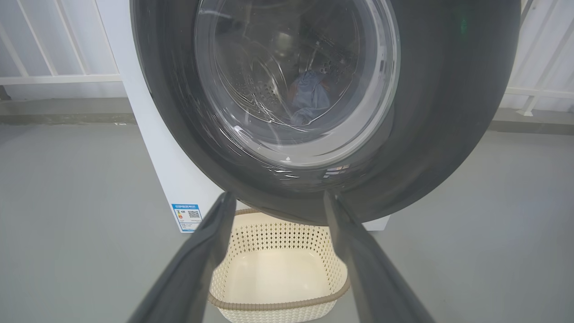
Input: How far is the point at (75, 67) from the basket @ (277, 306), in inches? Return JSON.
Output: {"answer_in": 52}
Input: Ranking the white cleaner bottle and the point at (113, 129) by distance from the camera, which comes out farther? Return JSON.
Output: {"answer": null}
